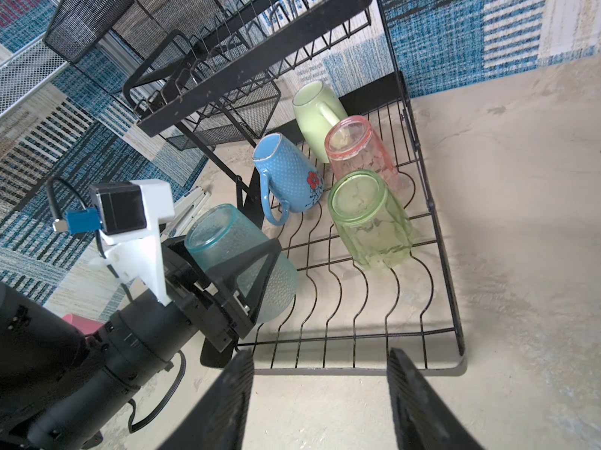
Q1. How far is the blue mug at 292,179 laterally from where the fingertips are?
A1. Left 4 cm

Q2. How far is the pink tumbler at 357,150 laterally from where the fingertips are?
A2. Right 4 cm

Q3. How far is the dish rack at 357,311 laterally from where the fingertips are?
A3. Right 5 cm

Q4. How far should the end effector advance along its axis to be level with the pale green mug at 319,111?
A4. 35 cm

Q5. how far to strafe and how far to raise or lower to aim at the pale green mug at 319,111
A5. Left 0 cm, up 6 cm

